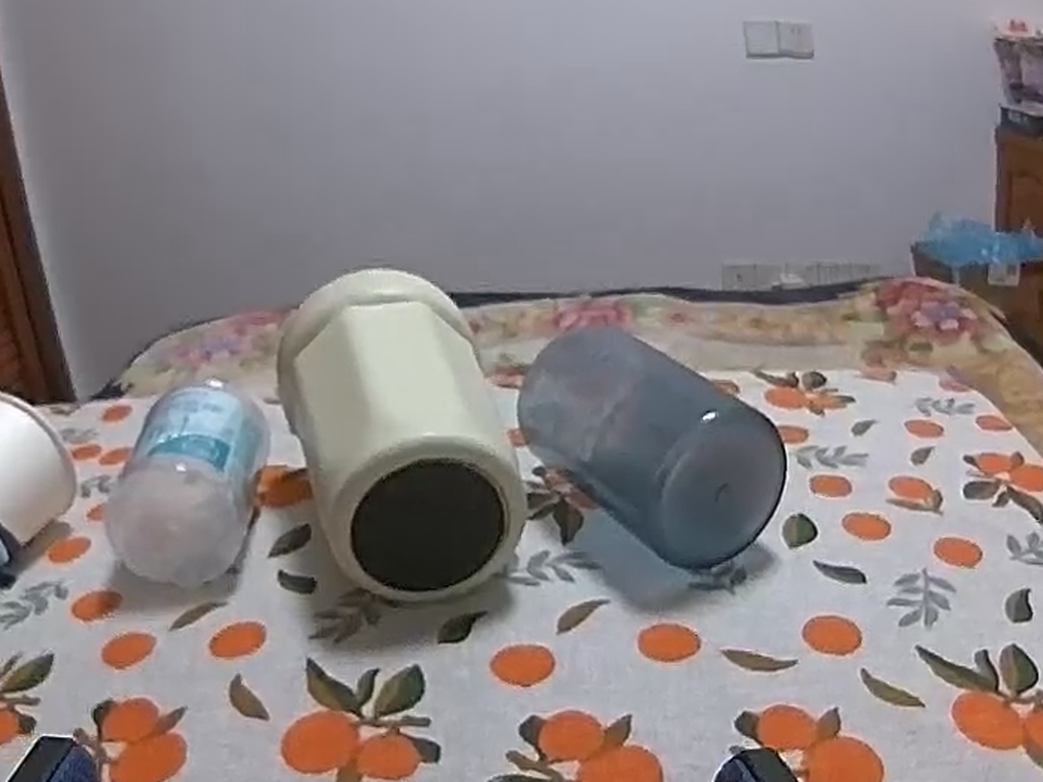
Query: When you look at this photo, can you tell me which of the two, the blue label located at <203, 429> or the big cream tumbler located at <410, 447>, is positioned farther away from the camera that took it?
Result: blue label
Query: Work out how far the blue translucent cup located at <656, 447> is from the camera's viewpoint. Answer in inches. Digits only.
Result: 12.1
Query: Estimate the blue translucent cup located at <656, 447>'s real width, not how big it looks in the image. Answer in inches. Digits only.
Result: 2.5
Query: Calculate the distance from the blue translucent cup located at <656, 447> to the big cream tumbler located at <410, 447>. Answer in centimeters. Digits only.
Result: 8.6
